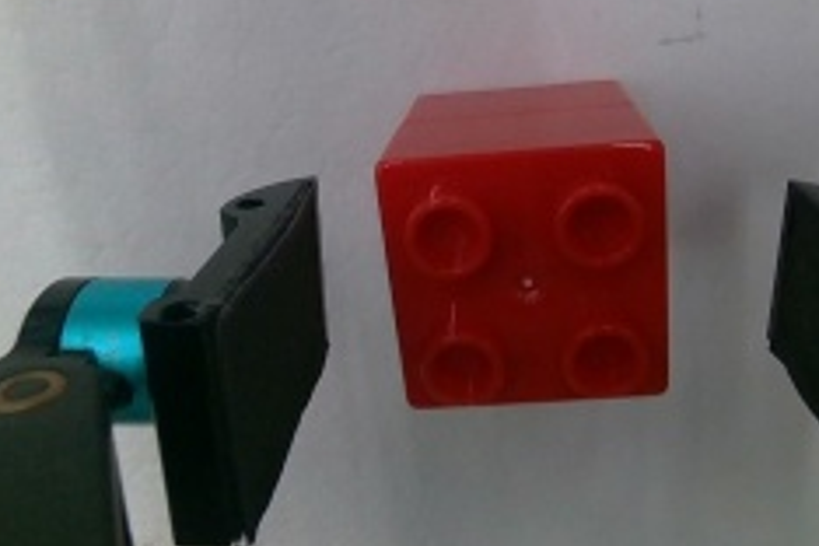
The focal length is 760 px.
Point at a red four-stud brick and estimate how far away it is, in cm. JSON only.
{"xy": [530, 250], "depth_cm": 8.3}
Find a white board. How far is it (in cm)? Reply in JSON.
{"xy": [89, 5], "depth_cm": 12.0}
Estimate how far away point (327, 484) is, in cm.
14.2
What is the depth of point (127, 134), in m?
0.12
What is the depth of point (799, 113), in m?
0.12
